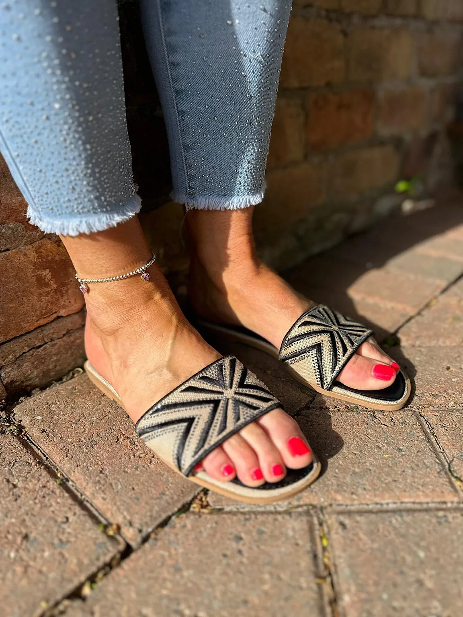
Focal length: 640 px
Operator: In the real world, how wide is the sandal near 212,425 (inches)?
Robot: Somewhere near 4.0 in.
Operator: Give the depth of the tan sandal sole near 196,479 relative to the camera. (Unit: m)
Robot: Roughly 0.513 m.
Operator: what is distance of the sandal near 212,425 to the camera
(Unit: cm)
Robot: It's about 52.0 cm away.
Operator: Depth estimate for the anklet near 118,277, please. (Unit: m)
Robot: It's 0.553 m away.
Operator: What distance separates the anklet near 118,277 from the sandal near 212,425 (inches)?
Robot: Straight line: 5.9 in.
